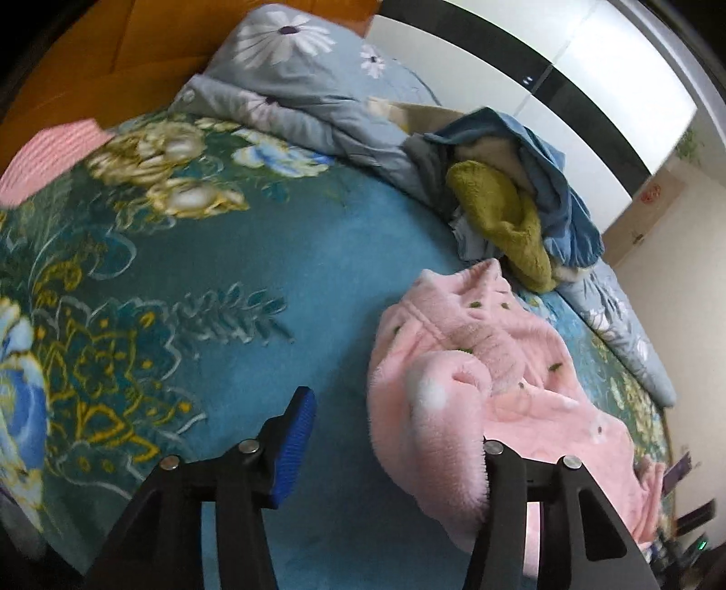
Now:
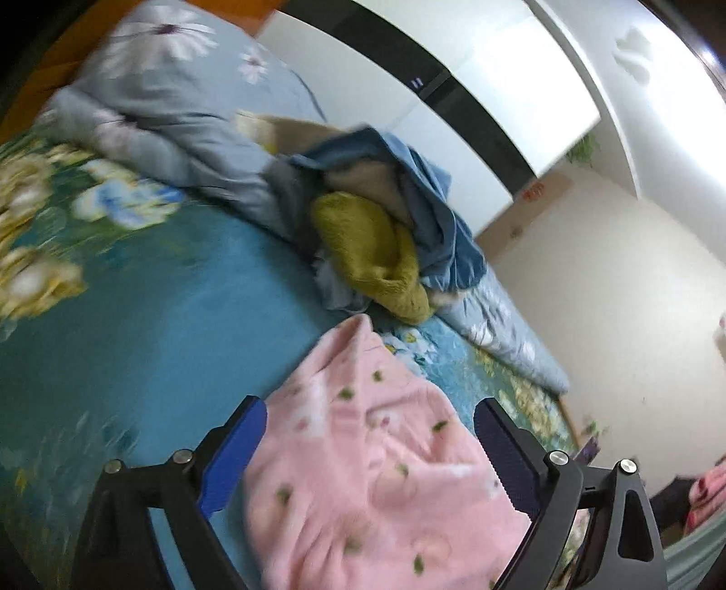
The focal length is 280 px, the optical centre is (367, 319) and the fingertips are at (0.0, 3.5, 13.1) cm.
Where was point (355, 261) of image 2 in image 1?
[486, 214]
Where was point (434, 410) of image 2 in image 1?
[551, 352]
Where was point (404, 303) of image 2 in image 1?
[529, 258]
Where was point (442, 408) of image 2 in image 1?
[559, 352]
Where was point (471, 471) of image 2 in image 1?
[580, 406]
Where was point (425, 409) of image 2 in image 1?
[544, 348]
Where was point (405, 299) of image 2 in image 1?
[530, 254]
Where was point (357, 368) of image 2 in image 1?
[487, 290]
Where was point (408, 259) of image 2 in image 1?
[531, 215]
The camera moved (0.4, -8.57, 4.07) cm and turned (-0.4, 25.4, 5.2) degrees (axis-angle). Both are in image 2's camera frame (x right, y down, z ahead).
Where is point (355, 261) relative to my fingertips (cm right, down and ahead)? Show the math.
Same point in image 1: (486, 214)
Lens distortion: too large to triangulate
Depth ≈ 34.6 cm
Right of the camera ≈ -1.5 cm
Down from the camera ≈ -7.4 cm
Offset = (right, down, depth) - fingertips = (-1.5, -7.4, 34.6) - (0.0, 3.5, 13.1) = (-1.5, -10.9, 21.5) cm
If I closed now, would that point be between the fingertips? no
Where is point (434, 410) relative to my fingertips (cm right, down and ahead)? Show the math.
Same point in image 1: (551, 352)
Lens distortion: large, but it has little effect on this depth
Corrected for the turn = (551, 352) rotated by (0.4, -25.4, -5.2) degrees = (408, 336)
Parallax in y = 336 - 410 = -74 px
Pixels from centre = 336 - 319 = 17 px
Depth = (focal length * move down - pixels from centre * move ahead) / parallax = (280 * (-8.57) - 17 * 4.07) / (-74) = (-2399.6 - 69.19) / (-74) = -2468.79 / (-74) = 33.4 cm
Right of the camera ≈ 8.4 cm
Down from the camera ≈ 11.5 cm
Offset = (right, down, depth) - fingertips = (8.4, 11.5, 33.4) - (0.0, 3.5, 13.1) = (8.4, 8.0, 20.3) cm
If I closed now, would that point be between the fingertips? no
